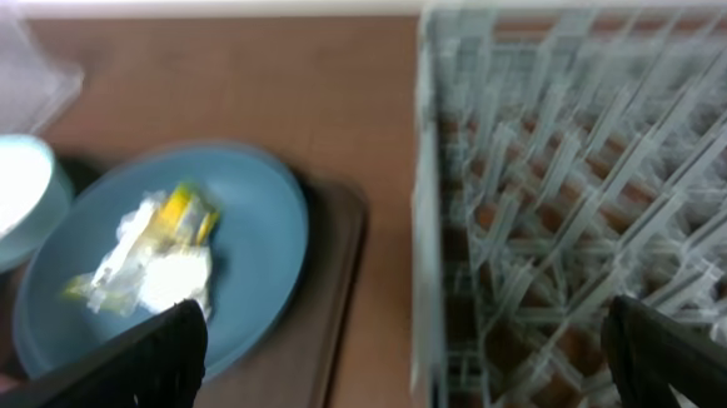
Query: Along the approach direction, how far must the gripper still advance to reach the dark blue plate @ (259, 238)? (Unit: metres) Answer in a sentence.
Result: For the fingertips to be even with the dark blue plate @ (259, 238), the arm must advance 0.227 metres.
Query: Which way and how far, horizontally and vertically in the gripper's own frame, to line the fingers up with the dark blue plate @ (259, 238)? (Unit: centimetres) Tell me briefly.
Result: Shift 12.0 centimetres left and 11.5 centimetres down.
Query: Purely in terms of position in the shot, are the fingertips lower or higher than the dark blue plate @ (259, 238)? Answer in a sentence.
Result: The fingertips are lower in the shot.
